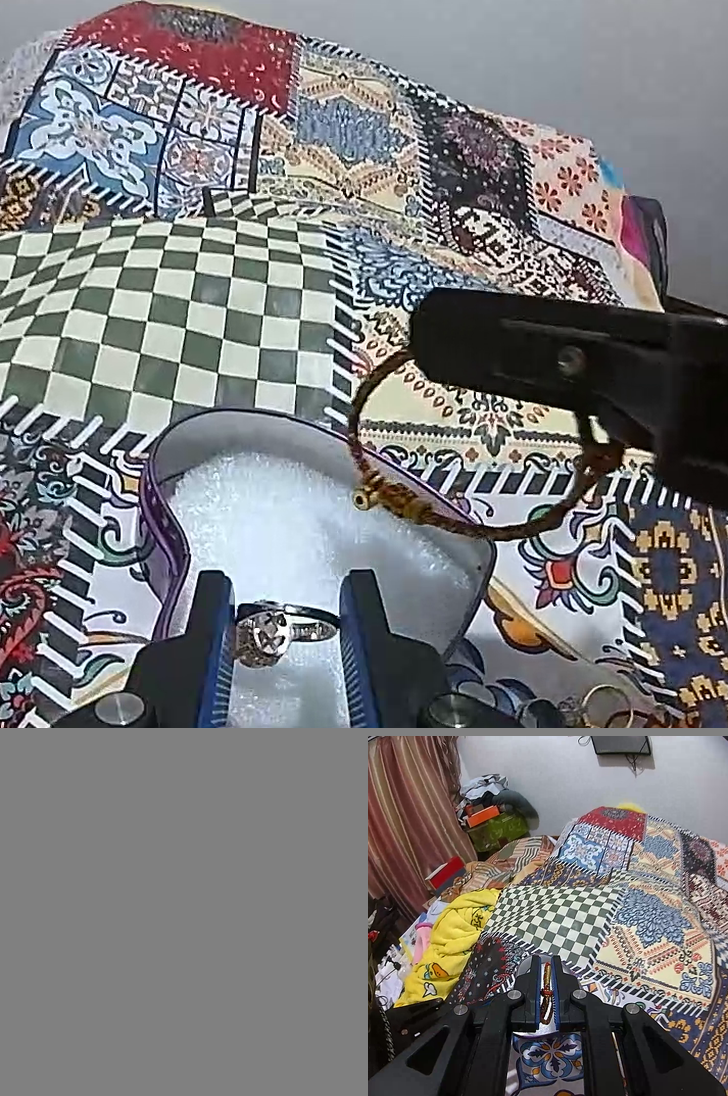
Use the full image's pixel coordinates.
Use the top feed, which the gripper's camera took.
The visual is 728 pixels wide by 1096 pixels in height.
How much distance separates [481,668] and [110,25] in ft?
2.137

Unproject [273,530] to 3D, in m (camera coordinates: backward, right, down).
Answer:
(-0.170, -0.025, 0.046)

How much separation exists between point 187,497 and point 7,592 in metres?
0.061

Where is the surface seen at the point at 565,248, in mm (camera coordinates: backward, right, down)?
(-678, 229, -134)

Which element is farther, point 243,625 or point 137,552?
point 137,552

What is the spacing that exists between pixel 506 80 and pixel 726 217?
2.850 feet

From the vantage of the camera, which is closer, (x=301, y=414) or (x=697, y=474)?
(x=697, y=474)

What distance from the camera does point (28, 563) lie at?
15.9 cm

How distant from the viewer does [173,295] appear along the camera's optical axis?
23.6cm

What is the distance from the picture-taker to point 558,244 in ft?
2.208

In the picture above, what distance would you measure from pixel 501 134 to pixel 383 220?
11.98 inches

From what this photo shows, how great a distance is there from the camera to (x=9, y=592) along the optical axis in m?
0.148

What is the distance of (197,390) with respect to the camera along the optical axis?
22.1 centimetres

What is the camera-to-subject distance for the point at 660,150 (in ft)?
5.082

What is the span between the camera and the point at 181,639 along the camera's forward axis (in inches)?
3.56

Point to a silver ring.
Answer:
(277, 631)

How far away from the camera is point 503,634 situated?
189 mm

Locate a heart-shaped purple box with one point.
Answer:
[157, 503]
